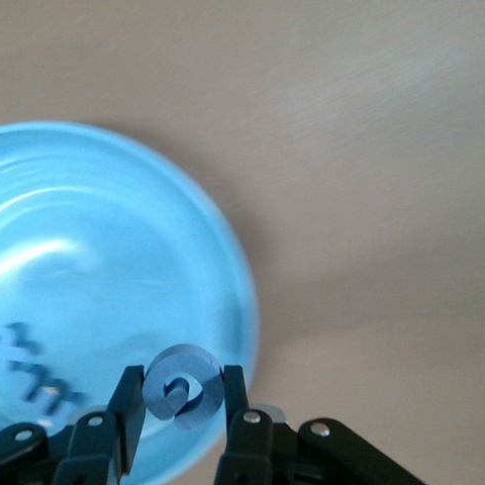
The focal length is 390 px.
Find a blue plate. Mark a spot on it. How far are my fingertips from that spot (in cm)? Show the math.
Where the fingertips would meet: pixel (182, 386), depth ~ 16.4 cm
Blue plate: pixel (61, 229), depth ~ 20.6 cm
Ahead = object depth - fingertip depth = 20.6 - 16.4 = 4.2 cm
Right of the fingertips ~ -6.7 cm
Down from the fingertips ~ -6.7 cm
Straight-line distance = sqrt(ahead**2 + right**2 + down**2) = sqrt(4.2**2 + (-6.7)**2 + (-6.7)**2) = 10.4 cm
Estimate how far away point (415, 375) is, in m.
0.217
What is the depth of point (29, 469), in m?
0.103
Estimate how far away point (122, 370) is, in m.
0.217
